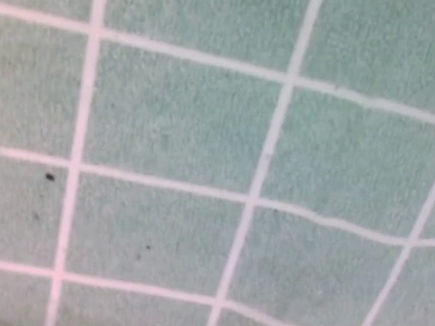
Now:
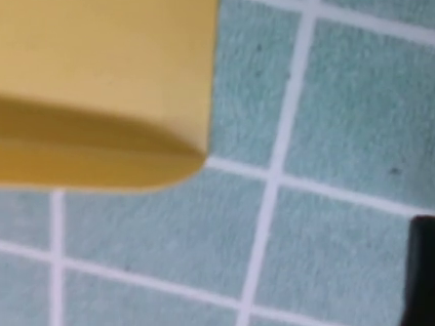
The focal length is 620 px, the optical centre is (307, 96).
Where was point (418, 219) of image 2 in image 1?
on the gripper
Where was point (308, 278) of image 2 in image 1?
out of view
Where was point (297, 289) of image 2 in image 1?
out of view
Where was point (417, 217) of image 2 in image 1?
on the gripper
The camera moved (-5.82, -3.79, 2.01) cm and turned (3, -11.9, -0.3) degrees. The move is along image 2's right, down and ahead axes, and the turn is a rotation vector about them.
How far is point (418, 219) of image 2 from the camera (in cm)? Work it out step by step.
In image 1: it moves with the camera, so can't triangulate
Depth ≈ 11.4 cm
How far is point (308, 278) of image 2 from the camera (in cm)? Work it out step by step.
In image 1: out of view, so can't triangulate
Depth ≈ 15.2 cm
